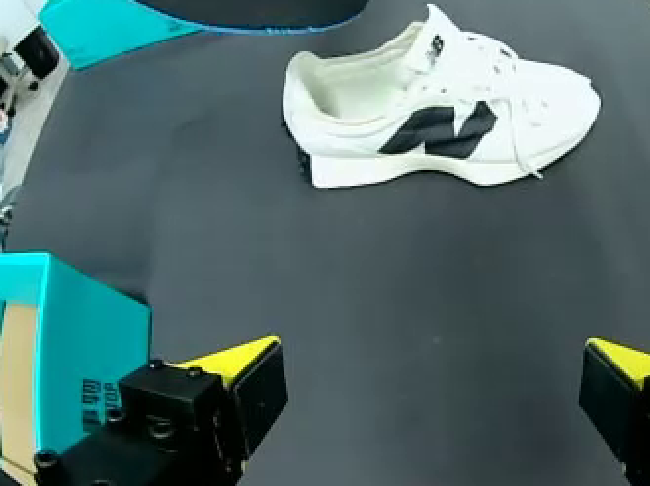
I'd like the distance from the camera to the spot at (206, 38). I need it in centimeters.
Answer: 53.6
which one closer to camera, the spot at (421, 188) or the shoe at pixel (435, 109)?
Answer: shoe at pixel (435, 109)
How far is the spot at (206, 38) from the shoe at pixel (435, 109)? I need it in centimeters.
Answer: 39.9
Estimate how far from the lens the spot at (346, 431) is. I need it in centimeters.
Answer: 30.9
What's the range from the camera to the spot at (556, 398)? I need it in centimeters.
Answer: 27.5
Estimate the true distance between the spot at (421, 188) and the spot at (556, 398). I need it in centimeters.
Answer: 21.7
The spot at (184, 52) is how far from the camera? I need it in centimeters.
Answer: 53.5
